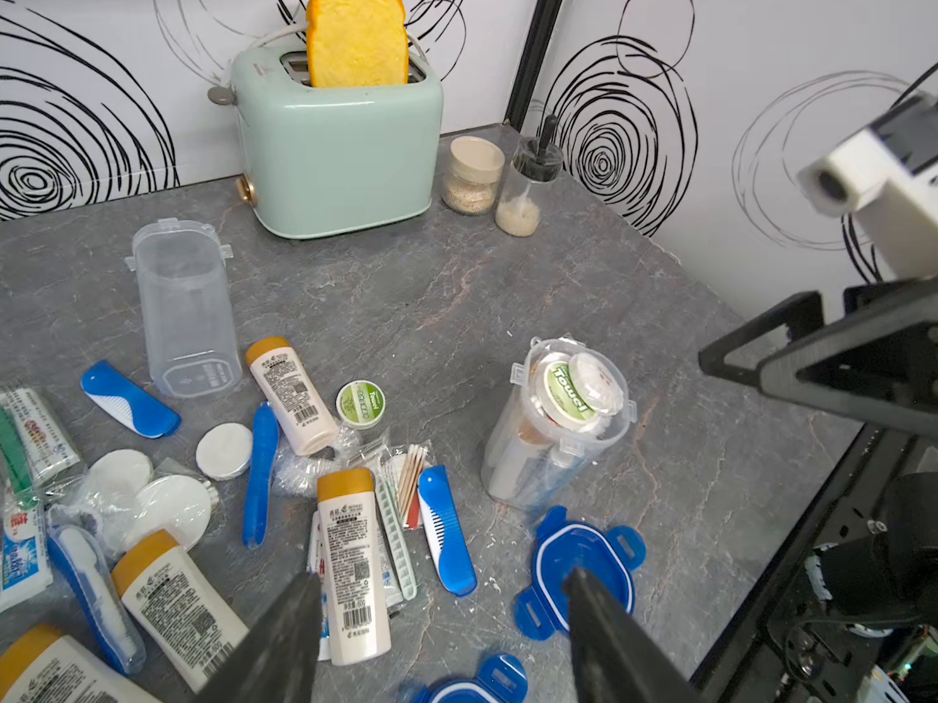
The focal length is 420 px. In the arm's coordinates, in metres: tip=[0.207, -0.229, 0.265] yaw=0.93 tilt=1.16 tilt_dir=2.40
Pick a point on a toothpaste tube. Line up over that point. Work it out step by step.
Toothpaste tube: at (28, 560)
Spot straight below the gripper: (359, 673)
Gap right in the image ≈ -0.221 m
Gap up in the image ≈ 0.052 m
Image right, in the arm's axes = (cos(yaw), sin(yaw)) = (cos(0.93), sin(0.93)) = (0.598, 0.802)
Image up, in the arm's axes = (-sin(yaw), cos(yaw)) = (-0.802, 0.598)
Move = gap right × image right + gap up × image up = -0.221 × (0.598, 0.802) + 0.052 × (-0.802, 0.598) = (-0.174, -0.146) m
Target = tip + move = (0.207, -0.229) + (-0.174, -0.146) = (0.033, -0.375) m
Distance to move = √((-0.174)² + (-0.146)²) = 0.227 m
Already lined up (within 0.02 m)? 0.227 ≥ 0.02, so no
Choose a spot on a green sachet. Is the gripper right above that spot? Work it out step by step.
Green sachet: at (11, 446)
Spot straight below the gripper: (359, 673)
Gap right in the image ≈ -0.269 m
Gap up in the image ≈ 0.124 m
Image right, in the arm's axes = (cos(yaw), sin(yaw)) = (cos(0.93), sin(0.93)) = (0.598, 0.802)
Image up, in the arm's axes = (-sin(yaw), cos(yaw)) = (-0.802, 0.598)
Move = gap right × image right + gap up × image up = -0.269 × (0.598, 0.802) + 0.124 × (-0.802, 0.598) = (-0.260, -0.142) m
Target = tip + move = (0.207, -0.229) + (-0.260, -0.142) = (-0.053, -0.371) m
Distance to move = √((-0.260)² + (-0.142)²) = 0.296 m
Lined up (within 0.02 m)? 0.296 ≥ 0.02, so no
